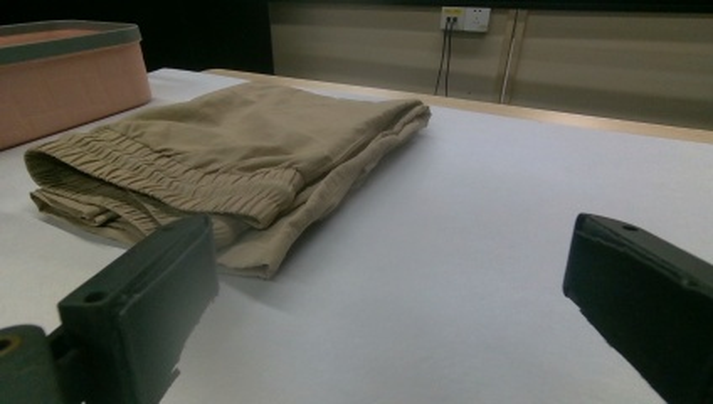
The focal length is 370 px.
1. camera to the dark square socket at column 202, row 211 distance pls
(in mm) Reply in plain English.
I'd need a view that shows the dark square socket, and this one doesn't.
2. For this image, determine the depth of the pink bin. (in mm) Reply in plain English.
Roughly 377 millimetres.
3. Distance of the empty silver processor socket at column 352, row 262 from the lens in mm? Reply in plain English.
I can't see the empty silver processor socket here.
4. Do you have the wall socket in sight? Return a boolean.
true
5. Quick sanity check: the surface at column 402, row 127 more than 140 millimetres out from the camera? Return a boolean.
true
